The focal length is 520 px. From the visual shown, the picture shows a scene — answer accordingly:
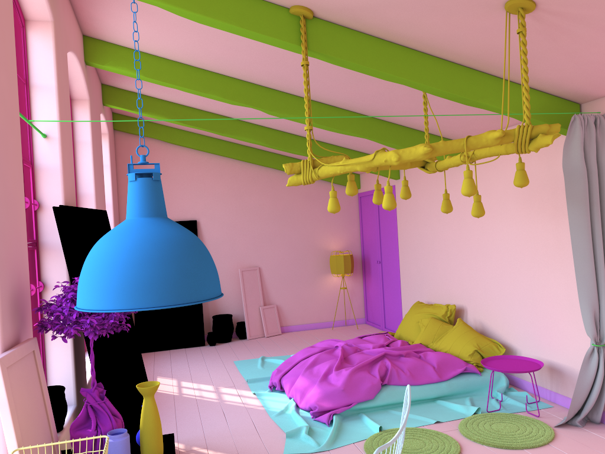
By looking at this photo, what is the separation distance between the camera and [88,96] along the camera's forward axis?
19.2ft

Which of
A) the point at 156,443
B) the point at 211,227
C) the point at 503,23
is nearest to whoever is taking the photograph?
the point at 156,443

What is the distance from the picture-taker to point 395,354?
5.88 metres

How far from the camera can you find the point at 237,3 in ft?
13.1

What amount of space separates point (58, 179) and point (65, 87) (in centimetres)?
84

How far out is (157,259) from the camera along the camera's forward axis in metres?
1.74

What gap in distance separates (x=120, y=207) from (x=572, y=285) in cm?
717

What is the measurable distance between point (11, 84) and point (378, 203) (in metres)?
2.74

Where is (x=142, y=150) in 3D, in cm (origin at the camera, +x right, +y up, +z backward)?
(-284, 146, -926)

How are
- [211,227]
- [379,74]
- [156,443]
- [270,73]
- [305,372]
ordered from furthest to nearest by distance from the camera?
[211,227] → [305,372] → [270,73] → [379,74] → [156,443]

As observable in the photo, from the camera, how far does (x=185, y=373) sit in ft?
24.2

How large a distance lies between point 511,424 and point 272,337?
5338mm

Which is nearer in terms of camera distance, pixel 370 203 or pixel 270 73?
pixel 270 73

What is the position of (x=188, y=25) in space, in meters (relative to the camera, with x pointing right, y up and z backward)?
(-1.04, 1.90, -4.81)

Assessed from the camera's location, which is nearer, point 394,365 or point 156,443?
point 156,443

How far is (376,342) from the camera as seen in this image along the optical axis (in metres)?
6.99

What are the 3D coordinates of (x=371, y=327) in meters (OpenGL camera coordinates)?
(1.30, -1.79, -9.90)

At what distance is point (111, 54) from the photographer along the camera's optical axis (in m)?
5.65

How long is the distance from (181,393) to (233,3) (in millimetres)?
4553

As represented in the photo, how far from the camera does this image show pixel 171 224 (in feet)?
6.18

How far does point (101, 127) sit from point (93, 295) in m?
6.91

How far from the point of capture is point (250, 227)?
9.76m

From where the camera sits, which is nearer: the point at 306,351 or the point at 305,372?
the point at 305,372
